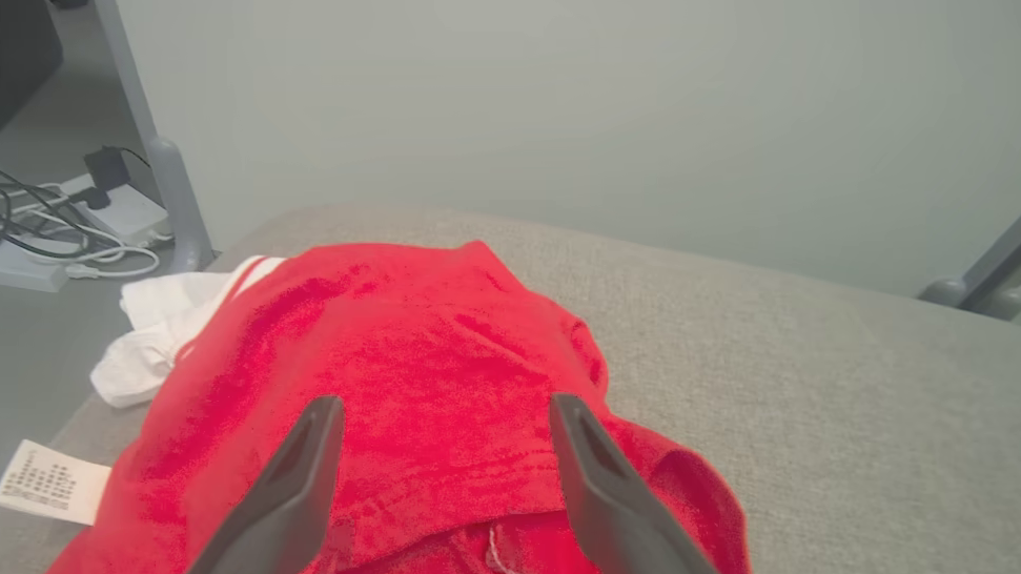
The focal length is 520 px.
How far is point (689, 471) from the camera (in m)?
0.145
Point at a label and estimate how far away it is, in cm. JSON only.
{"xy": [49, 480], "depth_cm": 17.7}
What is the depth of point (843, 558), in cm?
18.2
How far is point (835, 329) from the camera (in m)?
0.287
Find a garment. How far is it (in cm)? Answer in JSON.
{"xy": [412, 329], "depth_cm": 17.0}
